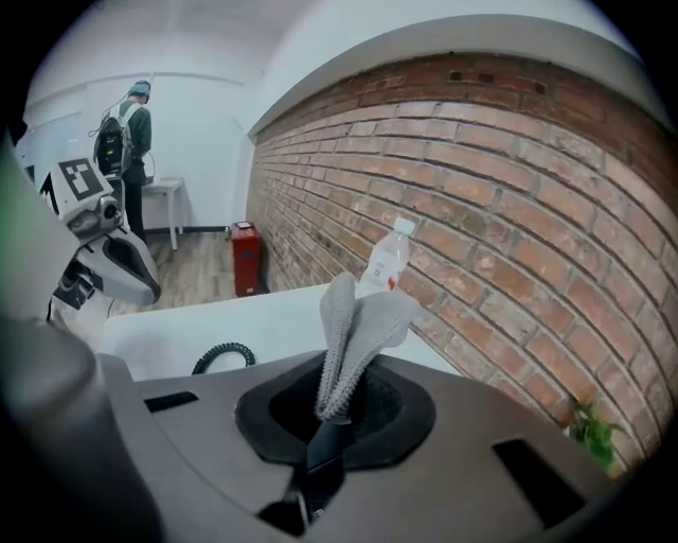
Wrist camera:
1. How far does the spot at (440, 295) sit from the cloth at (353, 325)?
~29.3 cm
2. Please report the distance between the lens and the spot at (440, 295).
~31.0 cm
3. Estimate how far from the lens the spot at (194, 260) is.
~142.9 cm
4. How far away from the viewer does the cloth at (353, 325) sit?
~10.1 cm
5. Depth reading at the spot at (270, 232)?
~112.8 cm
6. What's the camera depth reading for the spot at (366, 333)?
~9.5 cm
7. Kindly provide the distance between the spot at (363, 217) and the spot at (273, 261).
~86.7 cm
